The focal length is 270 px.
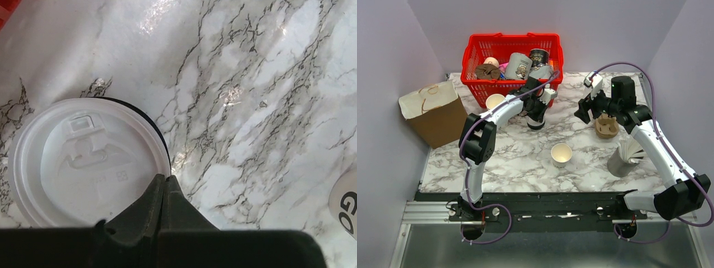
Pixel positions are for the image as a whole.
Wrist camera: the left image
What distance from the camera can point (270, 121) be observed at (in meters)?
0.219

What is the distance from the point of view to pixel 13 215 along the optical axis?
7.77 inches

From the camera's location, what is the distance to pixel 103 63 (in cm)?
18.6

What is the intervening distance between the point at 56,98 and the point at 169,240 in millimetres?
177

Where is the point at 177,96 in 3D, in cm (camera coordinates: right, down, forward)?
(-0.1, -2.7, 20.0)

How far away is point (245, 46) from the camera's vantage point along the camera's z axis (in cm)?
20.1

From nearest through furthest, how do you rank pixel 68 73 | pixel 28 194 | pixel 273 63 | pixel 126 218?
pixel 126 218 < pixel 28 194 < pixel 68 73 < pixel 273 63

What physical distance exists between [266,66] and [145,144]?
0.367 feet

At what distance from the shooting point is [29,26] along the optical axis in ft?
0.564

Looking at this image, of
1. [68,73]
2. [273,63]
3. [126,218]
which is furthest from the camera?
[273,63]

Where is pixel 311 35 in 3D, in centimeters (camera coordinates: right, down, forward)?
(10.2, -7.5, 20.9)

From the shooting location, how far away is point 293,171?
0.234 meters

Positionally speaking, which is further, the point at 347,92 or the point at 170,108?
the point at 347,92

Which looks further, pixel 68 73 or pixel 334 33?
pixel 334 33

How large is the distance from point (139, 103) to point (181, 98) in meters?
0.032

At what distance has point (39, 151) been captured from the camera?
0.538 feet

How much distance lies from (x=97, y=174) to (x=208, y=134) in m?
0.088

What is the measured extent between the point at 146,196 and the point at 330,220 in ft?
0.747

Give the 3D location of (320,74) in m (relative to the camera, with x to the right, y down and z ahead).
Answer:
(0.114, -0.048, 0.218)

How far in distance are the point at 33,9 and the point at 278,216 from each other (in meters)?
0.250

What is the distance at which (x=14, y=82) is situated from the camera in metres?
0.178

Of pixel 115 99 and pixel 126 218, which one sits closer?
pixel 126 218

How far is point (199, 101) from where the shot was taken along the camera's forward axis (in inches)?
8.05
